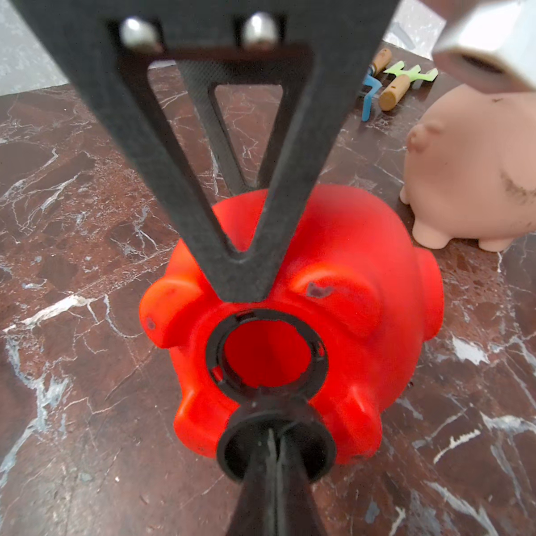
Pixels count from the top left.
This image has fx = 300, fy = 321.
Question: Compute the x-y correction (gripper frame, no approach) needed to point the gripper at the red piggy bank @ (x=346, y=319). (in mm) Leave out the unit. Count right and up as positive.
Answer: (21, 36)

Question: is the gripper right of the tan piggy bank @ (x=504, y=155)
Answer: No

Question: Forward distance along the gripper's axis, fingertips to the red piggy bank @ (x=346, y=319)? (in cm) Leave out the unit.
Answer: 1.2

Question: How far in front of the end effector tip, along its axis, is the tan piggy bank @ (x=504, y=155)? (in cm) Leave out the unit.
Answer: 12.7

